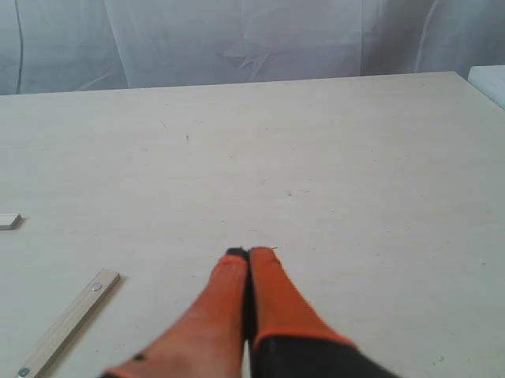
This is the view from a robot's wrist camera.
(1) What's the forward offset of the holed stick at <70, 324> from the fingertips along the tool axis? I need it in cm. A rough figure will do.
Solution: About 14 cm, forward only.
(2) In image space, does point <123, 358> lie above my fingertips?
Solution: No.
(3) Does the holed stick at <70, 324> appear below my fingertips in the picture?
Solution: Yes.
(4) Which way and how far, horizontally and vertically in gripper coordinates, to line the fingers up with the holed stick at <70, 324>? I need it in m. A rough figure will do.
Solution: It's 0.14 m left and 0.14 m down in the gripper's frame.
